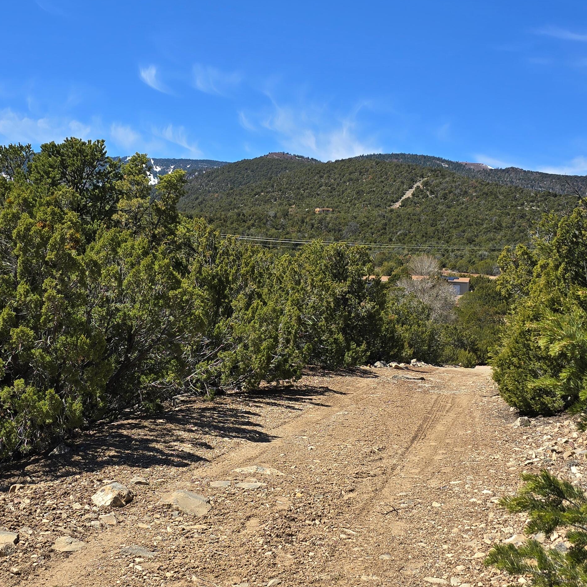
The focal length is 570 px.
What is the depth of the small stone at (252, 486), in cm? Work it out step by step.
Edge pixels: (235, 486), (266, 485)
Real size: about 32.8 cm
Apparent size = sqrt((266 - 235)^2 + (486 - 485)^2) = 31 px
Distance = focal length * real size / apparent size = 570 * 32.8 / 31 = 603.1 cm
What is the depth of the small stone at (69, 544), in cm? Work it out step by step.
Edge pixels: (53, 544), (85, 543)
Real size: about 26.8 cm
Apparent size = sqrt((85 - 53)^2 + (544 - 543)^2) = 32 px
Distance = focal length * real size / apparent size = 570 * 26.8 / 32 = 477.4 cm
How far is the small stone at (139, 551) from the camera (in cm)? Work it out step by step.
Edge pixels: (121, 549), (155, 553)
Real size: about 27.8 cm
Apparent size = sqrt((155 - 121)^2 + (553 - 549)^2) = 34 px
Distance = focal length * real size / apparent size = 570 * 27.8 / 34 = 466.1 cm
